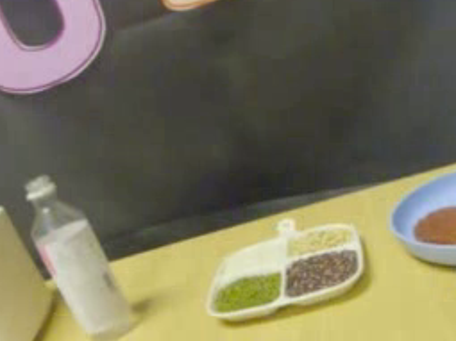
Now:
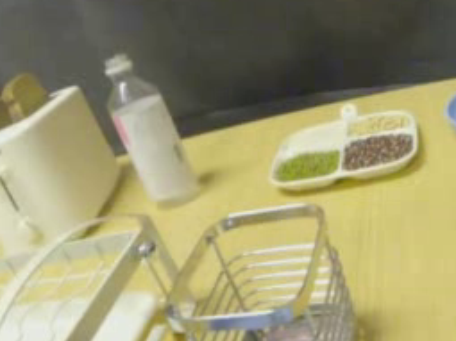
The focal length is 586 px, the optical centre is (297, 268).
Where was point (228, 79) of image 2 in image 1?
[160, 191]
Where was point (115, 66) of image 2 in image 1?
[37, 190]
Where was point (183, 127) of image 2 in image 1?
[112, 251]
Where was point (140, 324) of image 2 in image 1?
out of view
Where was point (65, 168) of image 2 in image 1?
out of view
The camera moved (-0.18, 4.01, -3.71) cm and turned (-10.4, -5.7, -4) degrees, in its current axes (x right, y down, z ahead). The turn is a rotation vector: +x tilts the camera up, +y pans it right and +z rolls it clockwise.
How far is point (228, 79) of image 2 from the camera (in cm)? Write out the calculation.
Match in image 1: (160, 191)
Lens distortion: too large to triangulate
Depth by eye ≈ 89.2 cm
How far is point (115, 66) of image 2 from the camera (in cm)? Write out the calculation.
Match in image 1: (37, 190)
Lens distortion: too large to triangulate
Depth by eye ≈ 54.9 cm
